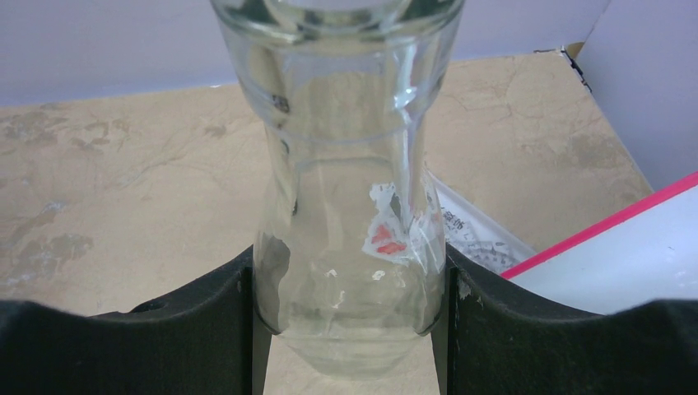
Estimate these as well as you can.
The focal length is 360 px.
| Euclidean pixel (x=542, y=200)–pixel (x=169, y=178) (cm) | 34.6 |
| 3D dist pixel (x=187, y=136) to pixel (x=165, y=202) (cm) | 7.9 |
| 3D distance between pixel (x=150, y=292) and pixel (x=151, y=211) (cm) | 7.7 |
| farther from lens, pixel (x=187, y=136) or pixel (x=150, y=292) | pixel (x=187, y=136) |
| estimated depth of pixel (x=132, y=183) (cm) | 33.5 |
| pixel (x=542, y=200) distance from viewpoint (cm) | 31.9 |
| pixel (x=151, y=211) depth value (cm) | 32.1 |
